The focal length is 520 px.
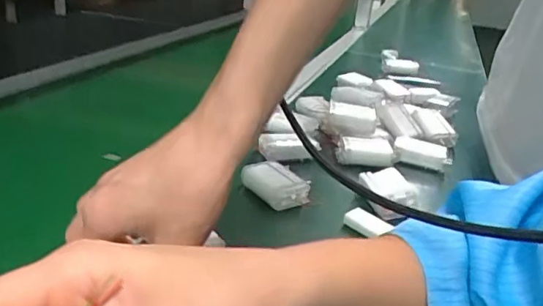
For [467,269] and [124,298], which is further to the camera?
[467,269]

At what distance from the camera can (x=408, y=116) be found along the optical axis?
673 mm

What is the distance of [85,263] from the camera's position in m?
0.17

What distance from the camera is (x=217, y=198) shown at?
289 millimetres

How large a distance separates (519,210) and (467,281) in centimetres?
4.9

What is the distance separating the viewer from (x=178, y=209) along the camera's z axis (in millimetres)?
287

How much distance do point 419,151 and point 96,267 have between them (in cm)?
48.5

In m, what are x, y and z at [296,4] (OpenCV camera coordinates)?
(0.014, -0.081, 0.282)

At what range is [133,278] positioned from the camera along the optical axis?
6.76 inches

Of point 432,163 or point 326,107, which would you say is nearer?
point 432,163

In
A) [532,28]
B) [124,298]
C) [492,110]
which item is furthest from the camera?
[492,110]

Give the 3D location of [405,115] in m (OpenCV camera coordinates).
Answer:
(0.172, -0.049, 0.671)

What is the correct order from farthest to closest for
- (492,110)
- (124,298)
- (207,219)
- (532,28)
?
1. (492,110)
2. (532,28)
3. (207,219)
4. (124,298)

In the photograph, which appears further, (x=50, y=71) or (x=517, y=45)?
(x=50, y=71)

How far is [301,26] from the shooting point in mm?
285

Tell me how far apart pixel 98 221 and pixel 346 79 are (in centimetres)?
62.7

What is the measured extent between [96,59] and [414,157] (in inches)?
25.80

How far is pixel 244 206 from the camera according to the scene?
45.1cm

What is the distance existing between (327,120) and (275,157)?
0.333ft

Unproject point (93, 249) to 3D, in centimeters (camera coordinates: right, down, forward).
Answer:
(-6.0, 3.3, 17.5)

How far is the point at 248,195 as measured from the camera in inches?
18.47

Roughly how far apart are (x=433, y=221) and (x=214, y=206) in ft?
0.38

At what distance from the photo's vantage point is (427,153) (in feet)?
1.96
